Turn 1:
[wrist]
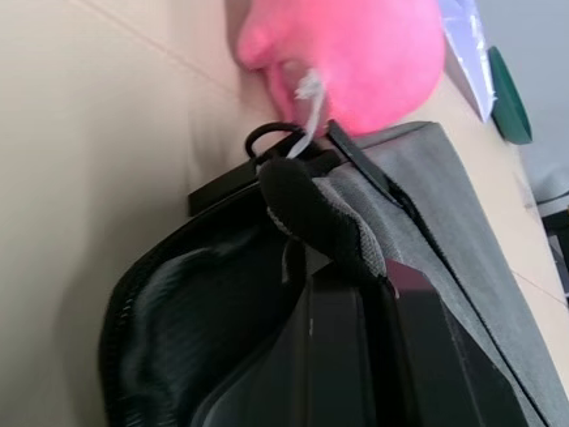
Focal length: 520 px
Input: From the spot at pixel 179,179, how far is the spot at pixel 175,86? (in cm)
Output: 3.6
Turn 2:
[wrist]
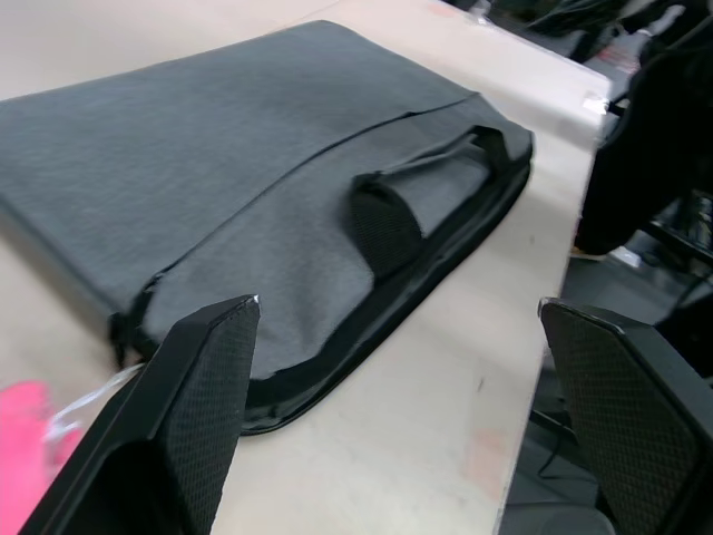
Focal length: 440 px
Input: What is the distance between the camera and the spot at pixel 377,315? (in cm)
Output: 24.4
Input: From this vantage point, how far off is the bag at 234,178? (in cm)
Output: 25.9
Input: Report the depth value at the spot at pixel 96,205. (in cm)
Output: 23.0
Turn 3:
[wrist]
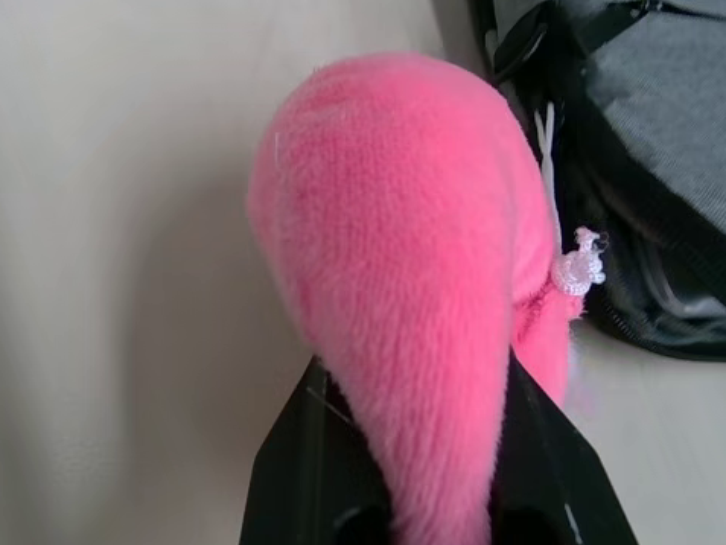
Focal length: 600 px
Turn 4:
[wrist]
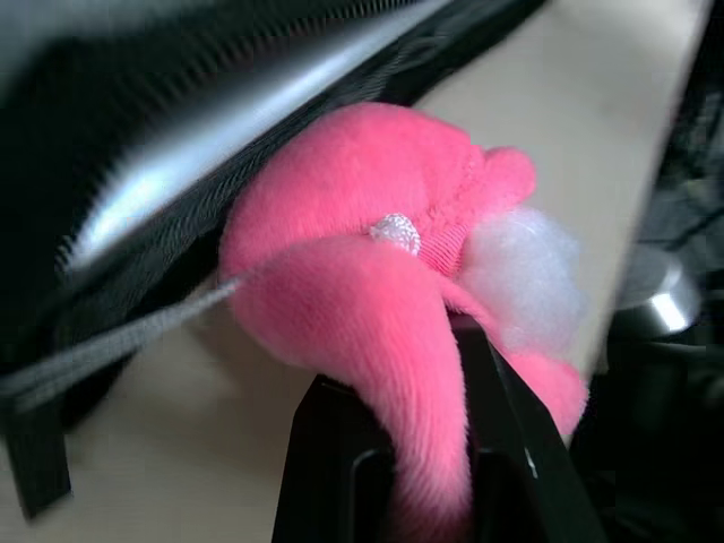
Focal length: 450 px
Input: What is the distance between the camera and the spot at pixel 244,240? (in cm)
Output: 7.6
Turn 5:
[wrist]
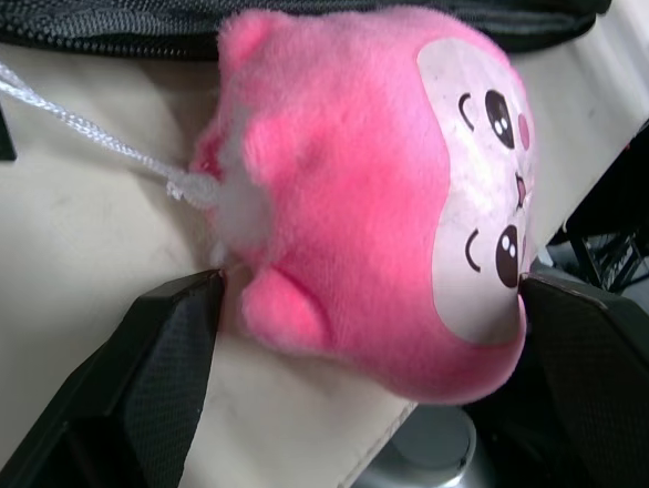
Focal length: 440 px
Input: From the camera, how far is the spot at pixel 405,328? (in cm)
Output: 8.3
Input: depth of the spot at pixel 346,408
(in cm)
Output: 11.8
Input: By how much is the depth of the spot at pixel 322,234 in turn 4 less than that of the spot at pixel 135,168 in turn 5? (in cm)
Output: 2.7
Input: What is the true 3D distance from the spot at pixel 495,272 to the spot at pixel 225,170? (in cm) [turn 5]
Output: 6.0
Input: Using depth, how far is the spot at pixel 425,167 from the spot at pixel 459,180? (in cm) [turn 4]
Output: 1.2
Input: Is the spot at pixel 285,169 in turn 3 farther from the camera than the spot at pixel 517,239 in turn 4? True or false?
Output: false
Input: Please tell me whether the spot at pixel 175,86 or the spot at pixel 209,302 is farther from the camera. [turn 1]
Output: spot at pixel 175,86
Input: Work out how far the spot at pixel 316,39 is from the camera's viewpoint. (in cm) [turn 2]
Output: 43.5
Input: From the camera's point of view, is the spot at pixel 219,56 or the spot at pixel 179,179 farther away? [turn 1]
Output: spot at pixel 219,56
